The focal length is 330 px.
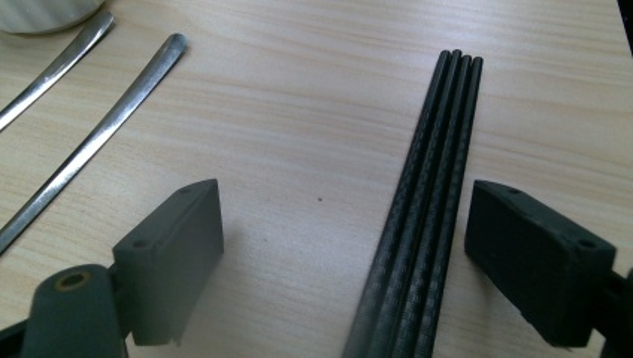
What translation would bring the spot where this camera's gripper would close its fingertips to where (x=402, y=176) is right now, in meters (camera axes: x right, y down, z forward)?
(0.022, -0.007, 0.002)

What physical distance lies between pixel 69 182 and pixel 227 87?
0.068 meters

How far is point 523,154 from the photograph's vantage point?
0.395 feet

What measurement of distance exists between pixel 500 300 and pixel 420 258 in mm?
26

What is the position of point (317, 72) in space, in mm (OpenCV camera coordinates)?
(1, -46, 141)

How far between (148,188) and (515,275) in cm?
11.3

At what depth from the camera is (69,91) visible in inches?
5.34

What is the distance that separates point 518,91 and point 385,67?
5.6 centimetres

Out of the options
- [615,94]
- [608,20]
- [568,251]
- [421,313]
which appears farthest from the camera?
[608,20]

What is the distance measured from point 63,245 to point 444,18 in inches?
7.25

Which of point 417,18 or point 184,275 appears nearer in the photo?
point 184,275

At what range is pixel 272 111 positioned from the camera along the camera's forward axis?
0.428 feet

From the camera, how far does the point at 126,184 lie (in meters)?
0.114

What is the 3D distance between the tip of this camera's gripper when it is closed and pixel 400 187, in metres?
0.021

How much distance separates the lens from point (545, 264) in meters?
0.063

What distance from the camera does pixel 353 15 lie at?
159 millimetres

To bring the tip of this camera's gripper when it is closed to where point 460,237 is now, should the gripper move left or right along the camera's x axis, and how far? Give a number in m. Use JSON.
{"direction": "right", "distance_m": 0.038}

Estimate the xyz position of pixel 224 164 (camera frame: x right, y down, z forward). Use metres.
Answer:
(-0.033, -0.005, 0.118)

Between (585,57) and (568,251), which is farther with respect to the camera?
(585,57)

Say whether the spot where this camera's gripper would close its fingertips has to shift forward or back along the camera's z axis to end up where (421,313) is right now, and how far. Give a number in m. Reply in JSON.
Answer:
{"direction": "back", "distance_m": 0.021}

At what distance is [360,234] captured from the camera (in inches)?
4.15

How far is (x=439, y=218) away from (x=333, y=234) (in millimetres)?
35

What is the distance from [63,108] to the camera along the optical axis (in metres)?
0.131

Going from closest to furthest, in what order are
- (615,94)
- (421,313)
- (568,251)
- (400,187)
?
1. (568,251)
2. (421,313)
3. (400,187)
4. (615,94)

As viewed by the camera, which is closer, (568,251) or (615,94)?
(568,251)

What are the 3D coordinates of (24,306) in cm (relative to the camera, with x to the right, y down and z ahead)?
(-8.2, 3.6, 9.1)

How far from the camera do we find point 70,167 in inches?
4.63
